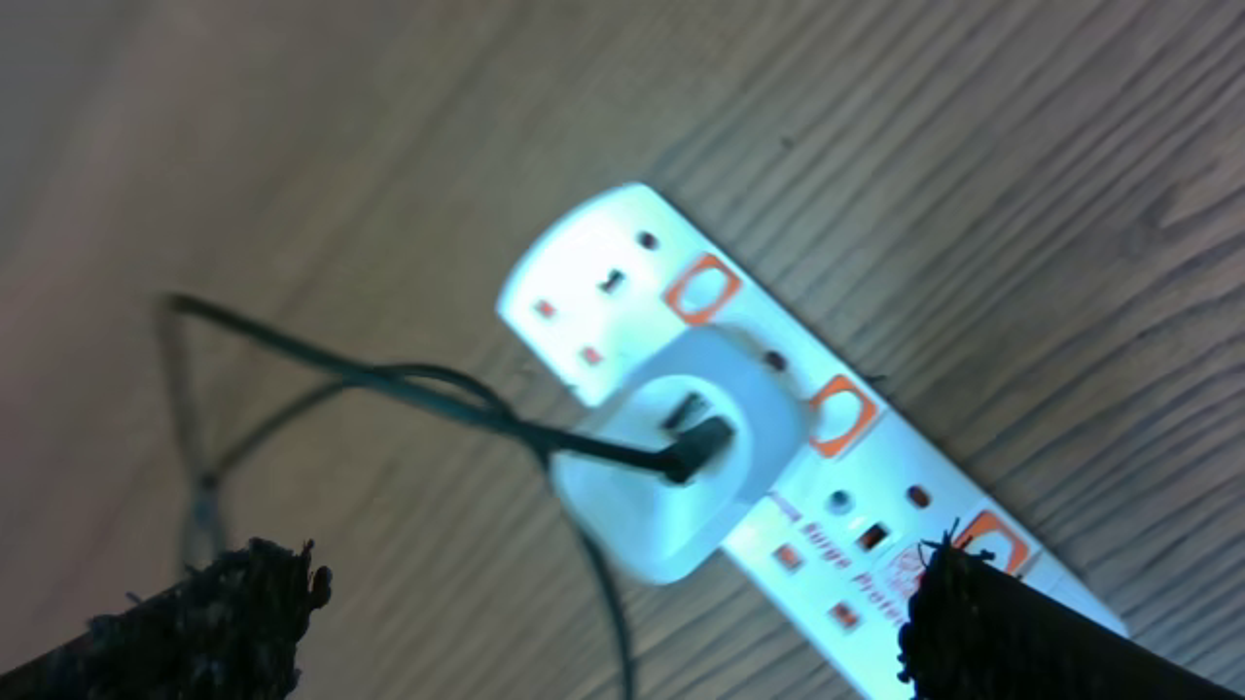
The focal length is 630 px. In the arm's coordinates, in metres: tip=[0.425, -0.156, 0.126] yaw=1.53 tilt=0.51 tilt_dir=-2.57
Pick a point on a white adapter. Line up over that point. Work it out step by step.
White adapter: at (658, 522)
Where the gripper would land: (701, 479)
Error right in the image ≈ -0.012 m
Error up in the image ≈ -0.013 m
Image right, in the arm's axes = (cos(yaw), sin(yaw)) = (cos(1.53), sin(1.53)) = (0.041, 0.999)
Image up, in the arm's axes = (-sin(yaw), cos(yaw)) = (-0.999, 0.041)
Move = error right × image right + error up × image up = -0.012 × (0.041, 0.999) + (-0.013) × (-0.999, 0.041) = (0.012, -0.013) m
Goal = tip + move = (0.425, -0.156) + (0.012, -0.013) = (0.437, -0.169) m
Distance to move = √(0.012² + (-0.013)²) = 0.018 m
Lined up before the move (within 0.02 m)? 0.018 < 0.02, so yes
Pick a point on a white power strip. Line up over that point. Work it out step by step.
White power strip: at (625, 279)
Where the gripper would land: (701, 479)
Error right in the image ≈ -0.031 m
Error up in the image ≈ 0.055 m
Image right, in the arm's axes = (cos(yaw), sin(yaw)) = (cos(1.53), sin(1.53)) = (0.041, 0.999)
Image up, in the arm's axes = (-sin(yaw), cos(yaw)) = (-0.999, 0.041)
Move = error right × image right + error up × image up = -0.031 × (0.041, 0.999) + 0.055 × (-0.999, 0.041) = (-0.056, -0.029) m
Goal = tip + move = (0.425, -0.156) + (-0.056, -0.029) = (0.369, -0.185) m
Distance to move = √((-0.056)² + (-0.029)²) = 0.063 m
Lined up before the move (within 0.02 m)? 0.063 ≥ 0.02, so no
